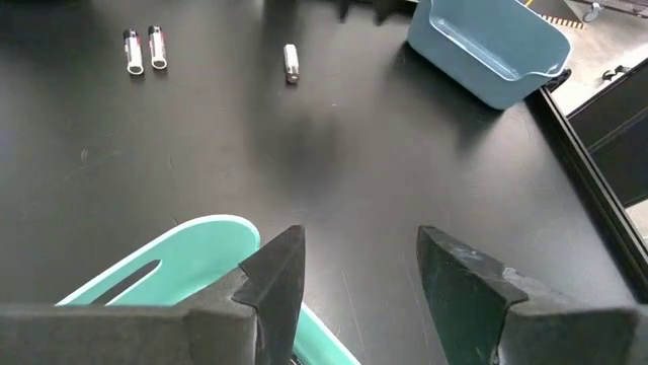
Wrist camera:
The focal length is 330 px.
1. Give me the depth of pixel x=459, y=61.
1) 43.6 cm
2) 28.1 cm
1) 43.6 cm
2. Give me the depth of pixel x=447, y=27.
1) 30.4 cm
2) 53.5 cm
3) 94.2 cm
2) 53.5 cm
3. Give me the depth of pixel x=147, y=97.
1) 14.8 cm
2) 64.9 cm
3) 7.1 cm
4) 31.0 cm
4) 31.0 cm
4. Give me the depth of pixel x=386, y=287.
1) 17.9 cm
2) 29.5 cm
2) 29.5 cm
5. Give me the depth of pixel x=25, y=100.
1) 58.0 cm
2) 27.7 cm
2) 27.7 cm
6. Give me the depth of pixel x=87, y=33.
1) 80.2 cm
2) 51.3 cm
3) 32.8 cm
3) 32.8 cm
